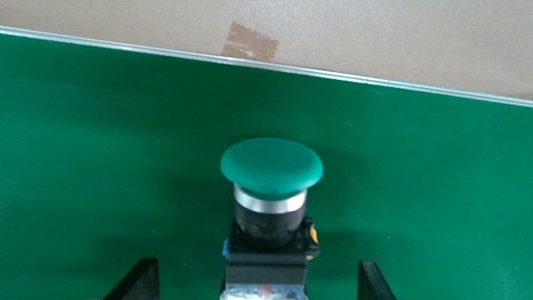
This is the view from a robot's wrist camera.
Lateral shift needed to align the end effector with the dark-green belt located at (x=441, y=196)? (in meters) 0.084 meters to the right, roughly.
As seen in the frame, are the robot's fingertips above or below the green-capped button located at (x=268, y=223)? The robot's fingertips appear below the green-capped button located at (x=268, y=223) in the frame.
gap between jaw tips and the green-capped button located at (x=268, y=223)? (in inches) The green-capped button located at (x=268, y=223) is 1.7 inches away.
